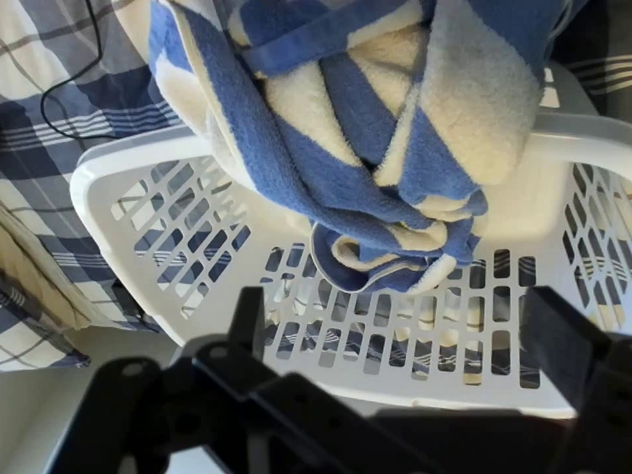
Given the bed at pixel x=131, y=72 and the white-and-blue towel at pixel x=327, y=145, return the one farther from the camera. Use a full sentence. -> Comparing how far the bed at pixel x=131, y=72 and the white-and-blue towel at pixel x=327, y=145 are from the camera, the farther is the bed.
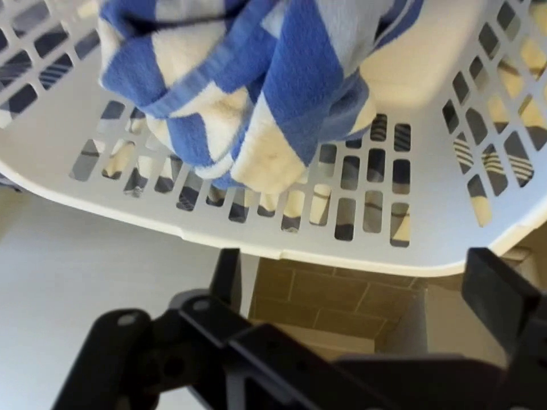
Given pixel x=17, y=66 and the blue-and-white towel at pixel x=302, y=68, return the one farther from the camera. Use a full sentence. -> Comparing how far pixel x=17, y=66 and the blue-and-white towel at pixel x=302, y=68 are from the camera, the farther is pixel x=17, y=66.
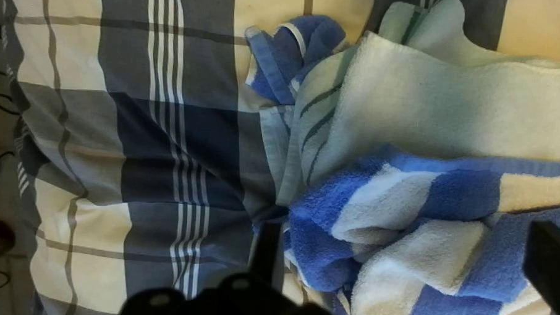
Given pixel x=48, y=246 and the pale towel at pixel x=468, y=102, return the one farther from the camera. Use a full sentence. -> Comparing how far pixel x=48, y=246 and the pale towel at pixel x=468, y=102 are from the camera, the farther is pixel x=48, y=246.
